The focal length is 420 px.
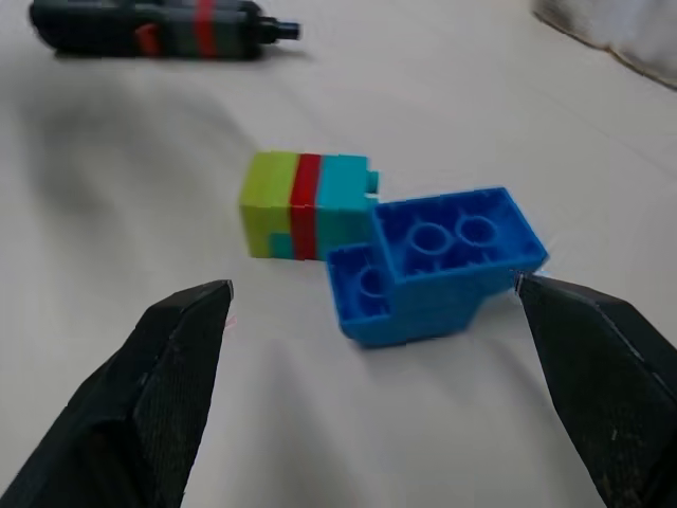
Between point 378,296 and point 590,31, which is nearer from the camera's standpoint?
point 378,296

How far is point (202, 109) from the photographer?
24.9 centimetres

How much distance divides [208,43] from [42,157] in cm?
12.6

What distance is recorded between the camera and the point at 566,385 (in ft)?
0.267

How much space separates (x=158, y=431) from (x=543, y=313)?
3.14 inches

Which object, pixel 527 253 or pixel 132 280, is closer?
pixel 527 253

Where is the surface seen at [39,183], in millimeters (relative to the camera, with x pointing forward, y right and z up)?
(208, -151, 37)

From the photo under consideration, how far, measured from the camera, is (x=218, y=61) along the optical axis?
0.286 metres

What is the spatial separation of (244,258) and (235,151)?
74 mm

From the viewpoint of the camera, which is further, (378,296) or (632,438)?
(378,296)

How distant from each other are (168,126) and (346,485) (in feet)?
0.688

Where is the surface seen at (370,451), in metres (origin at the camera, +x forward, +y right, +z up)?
(0.129, 0.011, -0.061)

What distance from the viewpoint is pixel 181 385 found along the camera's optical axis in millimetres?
70

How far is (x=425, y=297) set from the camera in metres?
0.129

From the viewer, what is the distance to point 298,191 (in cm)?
15.6

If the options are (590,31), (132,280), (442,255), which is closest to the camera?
(442,255)

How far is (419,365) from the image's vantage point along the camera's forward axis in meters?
0.147

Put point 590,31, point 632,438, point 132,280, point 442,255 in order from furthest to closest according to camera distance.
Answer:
point 590,31 > point 132,280 > point 442,255 > point 632,438

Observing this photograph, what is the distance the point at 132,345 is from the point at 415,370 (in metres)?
0.103

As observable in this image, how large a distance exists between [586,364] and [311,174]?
0.379ft

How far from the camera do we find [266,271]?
6.85 inches

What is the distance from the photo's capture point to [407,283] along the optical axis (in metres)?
0.121

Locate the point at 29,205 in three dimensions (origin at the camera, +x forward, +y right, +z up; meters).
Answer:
(0.198, -0.148, 0.024)
